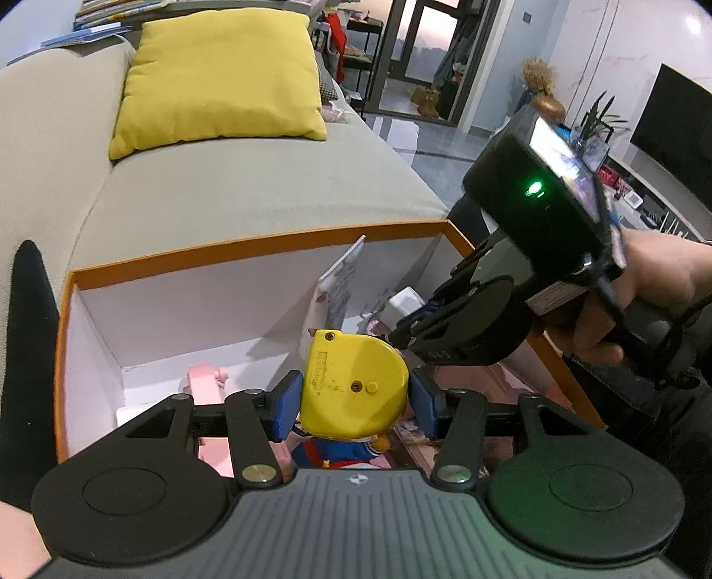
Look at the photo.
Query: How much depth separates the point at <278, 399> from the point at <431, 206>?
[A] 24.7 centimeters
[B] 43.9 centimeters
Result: B
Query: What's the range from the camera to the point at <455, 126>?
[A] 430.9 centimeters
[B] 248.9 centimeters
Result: B
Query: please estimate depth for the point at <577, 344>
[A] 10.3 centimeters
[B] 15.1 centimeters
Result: B
